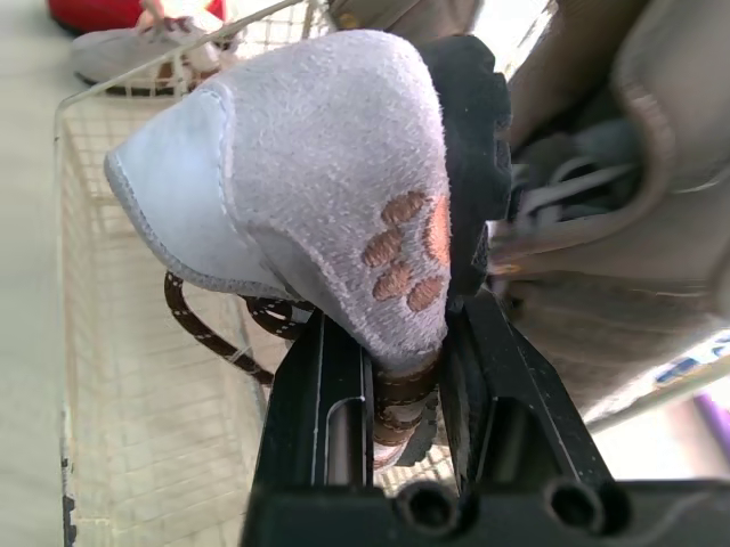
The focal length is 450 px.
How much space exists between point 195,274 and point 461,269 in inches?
1.57

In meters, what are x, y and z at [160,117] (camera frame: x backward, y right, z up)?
(-0.066, -0.030, 0.022)

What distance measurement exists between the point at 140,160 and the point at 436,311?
0.049 metres

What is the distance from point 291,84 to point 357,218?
20 mm

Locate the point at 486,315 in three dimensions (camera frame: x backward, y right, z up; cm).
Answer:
(-7.4, 2.1, -0.8)

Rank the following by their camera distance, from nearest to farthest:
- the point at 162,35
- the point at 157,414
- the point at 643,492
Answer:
the point at 643,492 → the point at 157,414 → the point at 162,35

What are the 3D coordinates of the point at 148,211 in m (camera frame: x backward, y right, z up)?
(-0.064, -0.031, 0.008)

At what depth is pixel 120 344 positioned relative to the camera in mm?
290

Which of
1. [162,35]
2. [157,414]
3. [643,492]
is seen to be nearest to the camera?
[643,492]

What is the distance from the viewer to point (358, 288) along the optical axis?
61mm

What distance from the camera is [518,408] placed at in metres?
0.061

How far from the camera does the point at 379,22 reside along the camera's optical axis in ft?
0.625

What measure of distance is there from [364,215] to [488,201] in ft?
0.064

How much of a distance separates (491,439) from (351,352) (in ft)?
0.078

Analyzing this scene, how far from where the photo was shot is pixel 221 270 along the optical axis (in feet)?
0.212

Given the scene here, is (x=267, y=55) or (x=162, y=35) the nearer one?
(x=267, y=55)

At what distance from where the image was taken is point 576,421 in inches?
2.38

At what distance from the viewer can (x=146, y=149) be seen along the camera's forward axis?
0.064 m

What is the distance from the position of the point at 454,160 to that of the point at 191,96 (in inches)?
1.52

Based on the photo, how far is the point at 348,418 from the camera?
59mm

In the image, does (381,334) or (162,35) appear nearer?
(381,334)

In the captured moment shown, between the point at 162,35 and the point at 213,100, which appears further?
the point at 162,35

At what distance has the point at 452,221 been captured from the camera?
6.4 cm
